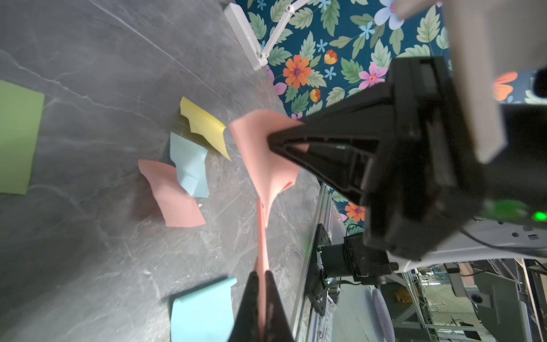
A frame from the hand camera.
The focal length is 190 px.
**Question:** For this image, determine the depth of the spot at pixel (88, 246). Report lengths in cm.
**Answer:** Close to 14.0 centimeters.

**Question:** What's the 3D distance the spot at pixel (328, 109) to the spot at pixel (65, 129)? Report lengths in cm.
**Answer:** About 19.7 centimeters apart.

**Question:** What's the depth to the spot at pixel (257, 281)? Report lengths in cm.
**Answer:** 8.3 centimeters, roughly.

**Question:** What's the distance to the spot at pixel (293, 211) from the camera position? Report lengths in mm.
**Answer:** The camera is 430 millimeters from the spot at pixel (293, 211).

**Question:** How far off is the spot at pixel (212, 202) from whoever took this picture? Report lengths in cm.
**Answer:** Maybe 25.0 centimeters.

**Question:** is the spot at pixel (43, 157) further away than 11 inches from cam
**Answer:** No.

